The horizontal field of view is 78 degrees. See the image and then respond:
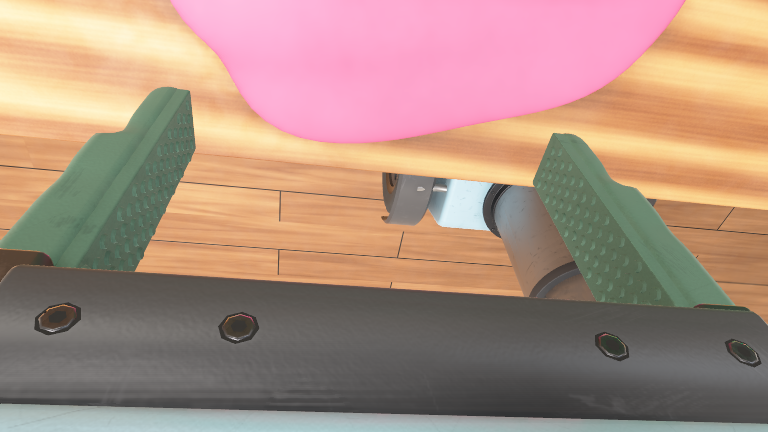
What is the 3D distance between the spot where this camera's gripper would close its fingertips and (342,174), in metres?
1.16

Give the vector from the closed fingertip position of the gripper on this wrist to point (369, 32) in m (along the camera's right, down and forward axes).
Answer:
(-0.008, -0.101, 0.172)

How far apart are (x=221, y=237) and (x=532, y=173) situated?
1.16 m

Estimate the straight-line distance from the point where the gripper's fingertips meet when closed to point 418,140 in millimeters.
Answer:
263

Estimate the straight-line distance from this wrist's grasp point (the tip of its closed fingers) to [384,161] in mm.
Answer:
270

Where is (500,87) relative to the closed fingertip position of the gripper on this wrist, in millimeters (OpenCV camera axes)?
(90, -72, 205)

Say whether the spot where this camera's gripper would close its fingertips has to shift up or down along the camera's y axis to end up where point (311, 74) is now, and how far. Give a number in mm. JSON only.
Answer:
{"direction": "up", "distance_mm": 79}

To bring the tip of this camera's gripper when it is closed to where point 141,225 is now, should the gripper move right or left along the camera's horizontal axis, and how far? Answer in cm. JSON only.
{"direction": "left", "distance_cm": 5.2}

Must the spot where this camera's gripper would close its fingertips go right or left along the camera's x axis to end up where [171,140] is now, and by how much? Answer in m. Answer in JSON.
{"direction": "left", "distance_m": 0.053}

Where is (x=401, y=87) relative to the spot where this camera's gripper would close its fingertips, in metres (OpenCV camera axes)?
(0.015, -0.072, 0.203)

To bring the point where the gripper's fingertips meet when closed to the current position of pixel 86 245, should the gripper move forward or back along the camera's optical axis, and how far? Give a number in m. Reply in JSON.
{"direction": "back", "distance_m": 0.067}

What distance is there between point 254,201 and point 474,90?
1076 mm

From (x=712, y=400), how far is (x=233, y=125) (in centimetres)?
38.1

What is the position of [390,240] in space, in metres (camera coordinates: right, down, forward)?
(0.020, 0.075, 1.461)

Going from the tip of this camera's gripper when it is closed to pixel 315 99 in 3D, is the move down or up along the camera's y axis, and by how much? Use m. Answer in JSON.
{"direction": "up", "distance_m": 0.064}

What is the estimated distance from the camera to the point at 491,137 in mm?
411

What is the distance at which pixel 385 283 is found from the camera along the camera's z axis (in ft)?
5.17

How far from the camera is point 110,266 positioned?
0.305 ft

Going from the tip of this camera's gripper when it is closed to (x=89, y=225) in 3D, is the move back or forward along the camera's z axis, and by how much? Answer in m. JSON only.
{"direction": "back", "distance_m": 0.063}

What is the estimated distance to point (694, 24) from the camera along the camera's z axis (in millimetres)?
361
